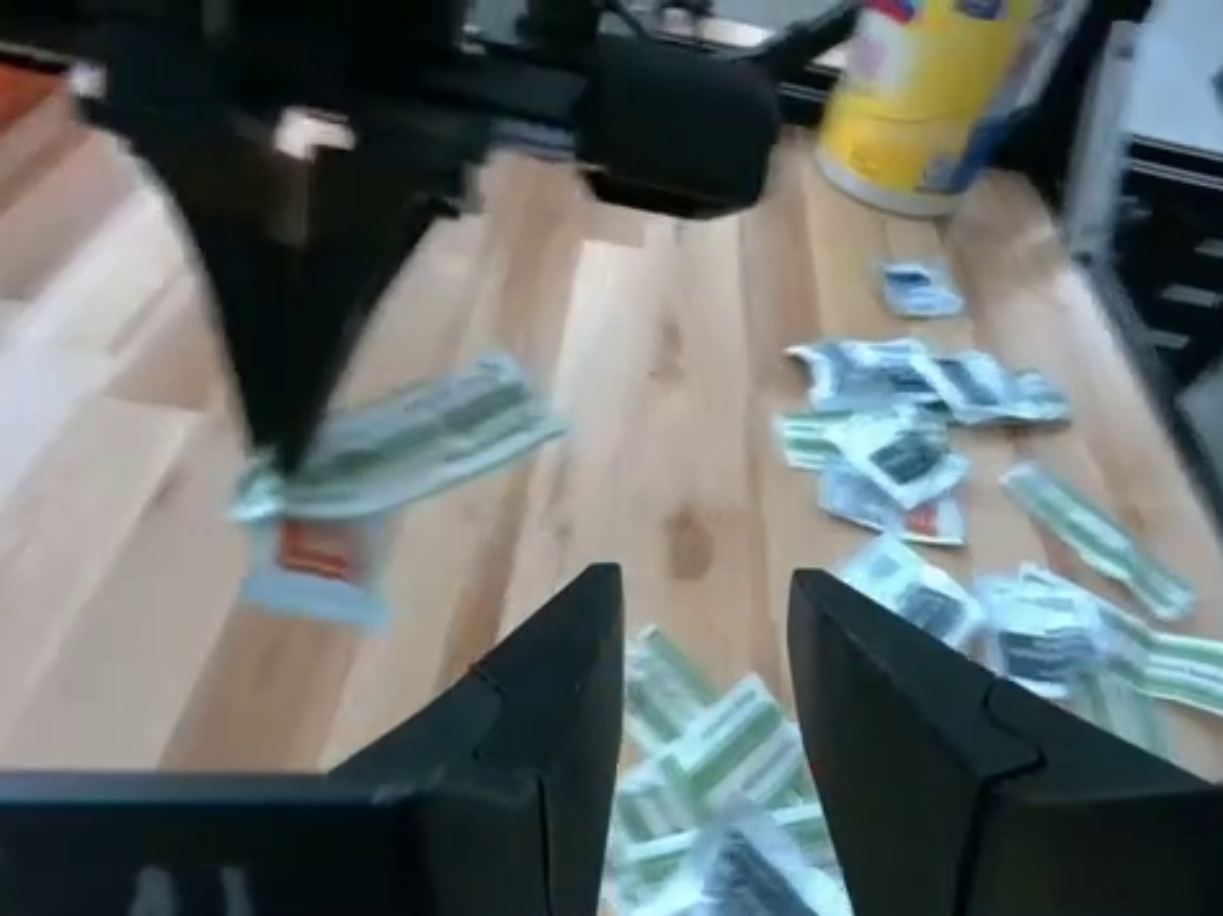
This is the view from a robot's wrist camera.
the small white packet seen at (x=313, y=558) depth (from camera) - 0.180 m.
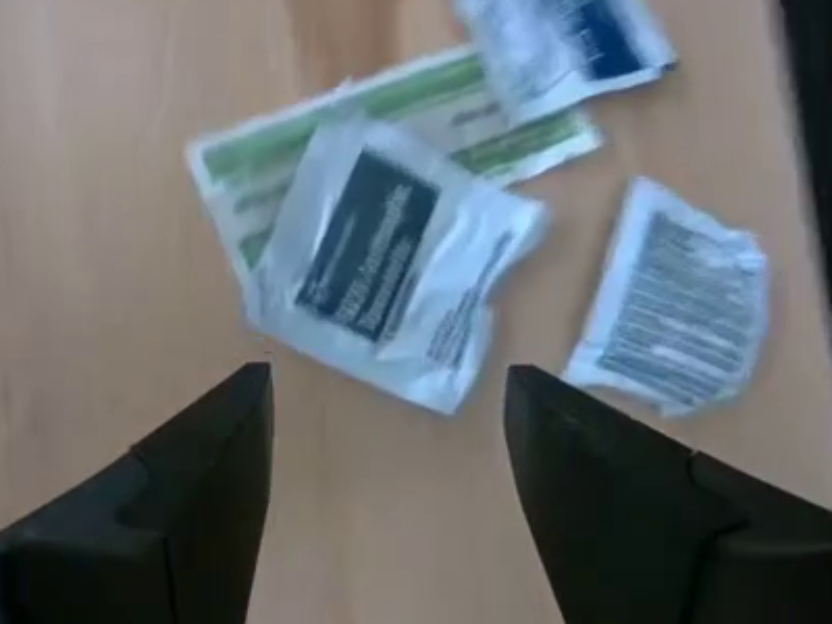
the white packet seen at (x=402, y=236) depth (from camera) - 0.144 m.
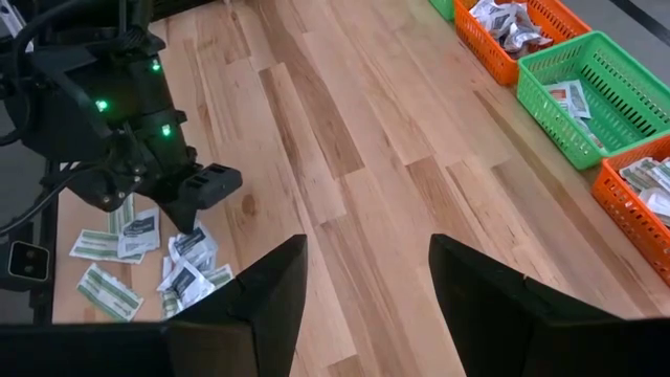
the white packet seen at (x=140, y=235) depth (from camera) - 0.415 m.
